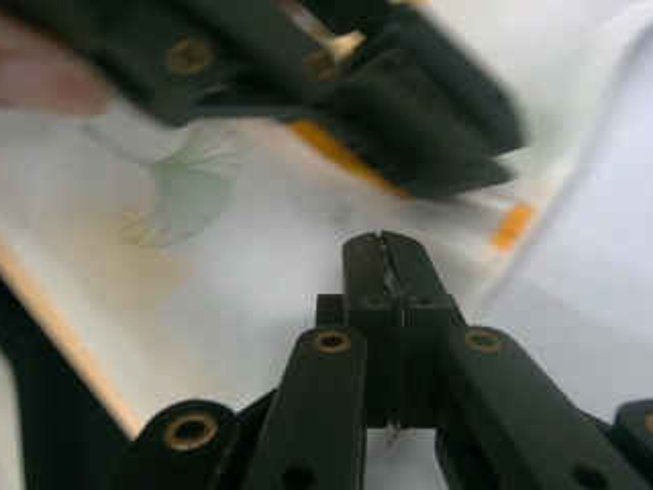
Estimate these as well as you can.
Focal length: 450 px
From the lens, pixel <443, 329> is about 7.0 centimeters away.
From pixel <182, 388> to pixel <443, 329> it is 8.2 centimeters.
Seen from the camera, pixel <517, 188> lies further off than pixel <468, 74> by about 2.2 centimeters.
